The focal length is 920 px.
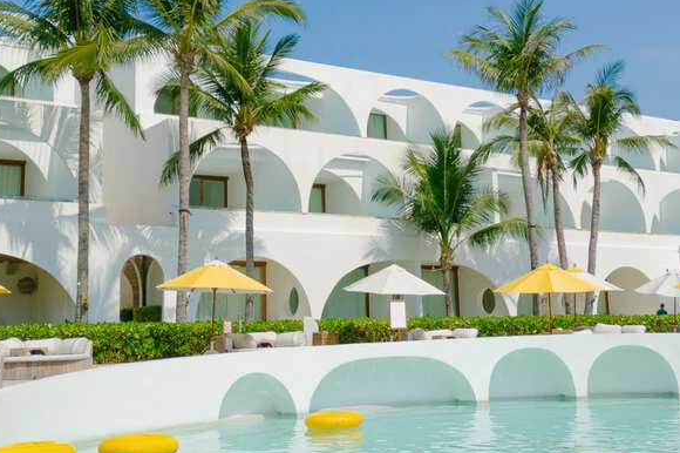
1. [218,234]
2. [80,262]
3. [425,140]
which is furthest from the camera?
[425,140]

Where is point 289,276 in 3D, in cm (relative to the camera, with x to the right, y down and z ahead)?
(-148, 145, 2722)

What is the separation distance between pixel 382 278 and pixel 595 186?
11364 millimetres

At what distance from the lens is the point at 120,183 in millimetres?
25866

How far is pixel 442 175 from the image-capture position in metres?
26.5

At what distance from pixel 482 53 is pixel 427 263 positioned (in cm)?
664

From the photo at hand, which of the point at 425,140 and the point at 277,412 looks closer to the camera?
the point at 277,412

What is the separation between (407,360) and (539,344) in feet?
7.57

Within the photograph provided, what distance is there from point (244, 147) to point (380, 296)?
835 centimetres

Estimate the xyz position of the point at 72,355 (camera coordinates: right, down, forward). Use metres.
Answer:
(-4.41, 2.10, 15.63)

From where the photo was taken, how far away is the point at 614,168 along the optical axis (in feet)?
109

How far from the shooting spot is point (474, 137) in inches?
1275

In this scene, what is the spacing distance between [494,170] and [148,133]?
1206cm

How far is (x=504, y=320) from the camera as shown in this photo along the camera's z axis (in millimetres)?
22848

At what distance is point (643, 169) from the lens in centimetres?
3560

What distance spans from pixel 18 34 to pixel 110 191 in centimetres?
585

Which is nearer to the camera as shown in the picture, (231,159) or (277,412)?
(277,412)

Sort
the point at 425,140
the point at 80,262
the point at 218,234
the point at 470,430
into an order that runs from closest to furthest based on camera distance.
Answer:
the point at 470,430
the point at 80,262
the point at 218,234
the point at 425,140

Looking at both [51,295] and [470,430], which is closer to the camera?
[470,430]

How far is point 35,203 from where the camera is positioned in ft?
72.0

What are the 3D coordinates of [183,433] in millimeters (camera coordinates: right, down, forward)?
(-2054, 2721, 12469)

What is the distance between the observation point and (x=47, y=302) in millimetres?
24741

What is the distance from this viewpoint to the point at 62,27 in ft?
68.3
